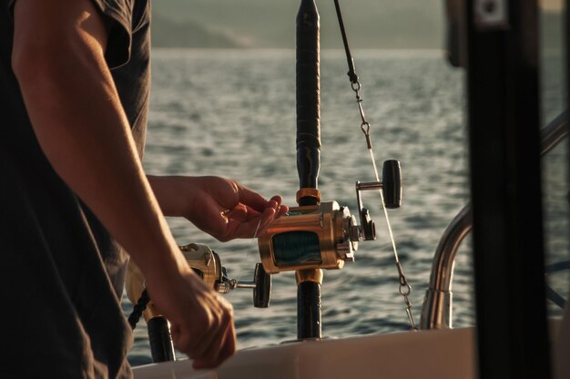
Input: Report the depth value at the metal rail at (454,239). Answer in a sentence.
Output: The metal rail at (454,239) appears at a camera distance of 196 cm.
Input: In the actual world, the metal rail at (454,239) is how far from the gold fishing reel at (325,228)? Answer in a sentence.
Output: The distance separating the metal rail at (454,239) and the gold fishing reel at (325,228) is roughly 19 cm.
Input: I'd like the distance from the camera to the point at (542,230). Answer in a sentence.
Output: The z-distance from the camera to the point at (542,230) is 127 cm.
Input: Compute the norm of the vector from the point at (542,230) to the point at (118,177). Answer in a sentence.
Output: Between the point at (542,230) and the point at (118,177), the distance is 40 cm.
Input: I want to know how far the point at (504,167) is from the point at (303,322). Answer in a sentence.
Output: In the real scene, the point at (504,167) and the point at (303,322) are separated by 90 cm, point to point.
